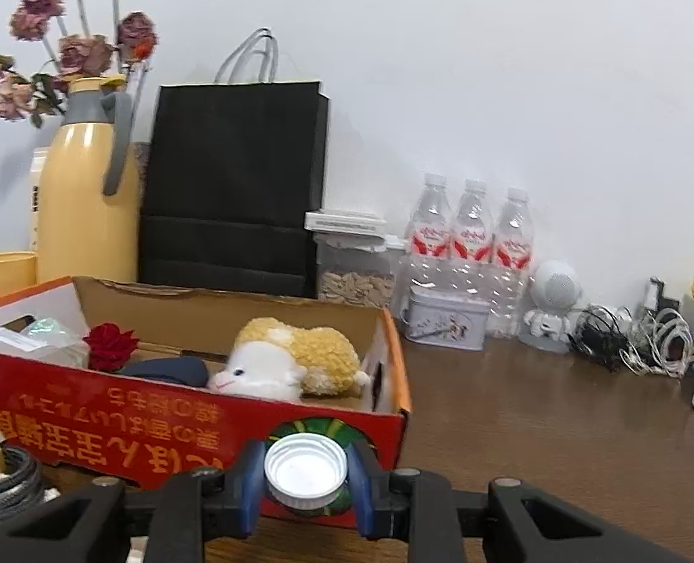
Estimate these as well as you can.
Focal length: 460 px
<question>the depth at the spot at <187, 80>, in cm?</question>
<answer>69.9 centimetres</answer>
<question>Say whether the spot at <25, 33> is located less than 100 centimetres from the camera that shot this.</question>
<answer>yes</answer>
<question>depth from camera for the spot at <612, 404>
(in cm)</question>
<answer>44.5 centimetres</answer>
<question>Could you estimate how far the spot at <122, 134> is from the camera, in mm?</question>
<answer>464 millimetres</answer>
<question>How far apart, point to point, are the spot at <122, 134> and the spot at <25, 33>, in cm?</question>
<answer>34.1 centimetres</answer>
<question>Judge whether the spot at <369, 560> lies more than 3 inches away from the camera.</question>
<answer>yes</answer>
